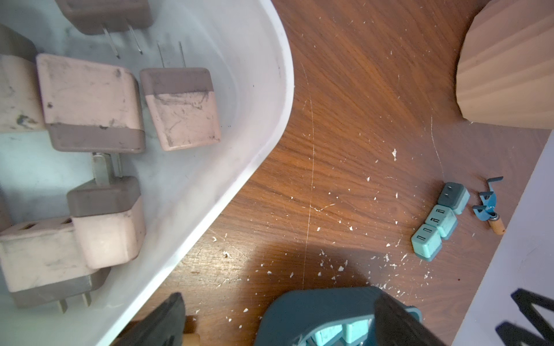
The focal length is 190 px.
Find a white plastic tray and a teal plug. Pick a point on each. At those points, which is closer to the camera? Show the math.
White plastic tray: pixel (231, 36), depth ≈ 13.6 cm
Teal plug: pixel (426, 240), depth ≈ 31.9 cm
Depths: 13.6 < 31.9
Answer: white plastic tray
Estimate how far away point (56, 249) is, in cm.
11.3
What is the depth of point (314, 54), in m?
0.186
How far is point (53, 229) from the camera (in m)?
0.112
